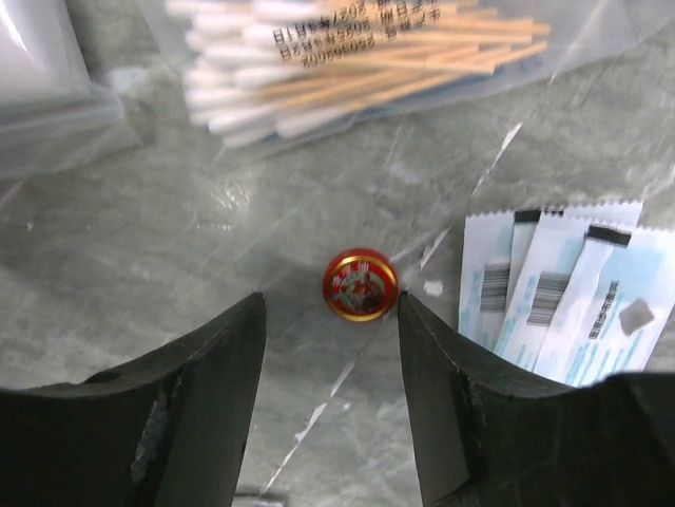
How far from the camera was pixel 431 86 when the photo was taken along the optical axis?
0.379ft

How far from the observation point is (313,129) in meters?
0.120

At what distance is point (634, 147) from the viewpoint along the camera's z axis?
13.2cm

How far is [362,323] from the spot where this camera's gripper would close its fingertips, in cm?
1.5

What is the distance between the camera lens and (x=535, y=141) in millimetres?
131

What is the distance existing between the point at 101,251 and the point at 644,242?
7.35 inches

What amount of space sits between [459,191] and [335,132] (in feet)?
0.146

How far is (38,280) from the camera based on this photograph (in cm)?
14.8

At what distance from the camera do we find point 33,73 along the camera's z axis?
0.105 metres

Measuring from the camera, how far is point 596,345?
15.1cm

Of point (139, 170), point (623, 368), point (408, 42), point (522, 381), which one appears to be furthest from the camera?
point (623, 368)

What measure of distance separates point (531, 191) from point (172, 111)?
0.387 ft

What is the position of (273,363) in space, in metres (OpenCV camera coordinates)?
(-0.028, 0.043, 0.160)

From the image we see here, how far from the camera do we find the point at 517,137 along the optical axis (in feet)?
0.429

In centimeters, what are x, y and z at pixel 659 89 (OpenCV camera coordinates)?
(9.6, -5.0, 12.6)

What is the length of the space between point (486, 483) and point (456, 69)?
0.098 m

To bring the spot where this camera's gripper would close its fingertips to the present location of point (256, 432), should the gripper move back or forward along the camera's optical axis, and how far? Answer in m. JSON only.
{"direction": "forward", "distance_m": 0.022}

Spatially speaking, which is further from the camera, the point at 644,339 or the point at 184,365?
the point at 644,339

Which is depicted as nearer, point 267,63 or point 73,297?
point 267,63

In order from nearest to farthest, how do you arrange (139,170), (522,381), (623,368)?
(522,381) → (139,170) → (623,368)

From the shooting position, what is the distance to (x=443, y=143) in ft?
0.431

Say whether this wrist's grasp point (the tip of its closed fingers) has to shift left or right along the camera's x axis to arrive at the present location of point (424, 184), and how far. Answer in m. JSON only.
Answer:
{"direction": "right", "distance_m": 0.031}

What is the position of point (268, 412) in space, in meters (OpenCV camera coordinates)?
(-0.031, 0.065, 0.168)

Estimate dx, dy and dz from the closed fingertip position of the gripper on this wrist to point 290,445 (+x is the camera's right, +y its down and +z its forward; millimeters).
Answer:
(-18, 63, 24)

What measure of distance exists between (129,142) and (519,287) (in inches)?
5.45

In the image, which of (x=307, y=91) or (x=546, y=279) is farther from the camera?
(x=546, y=279)
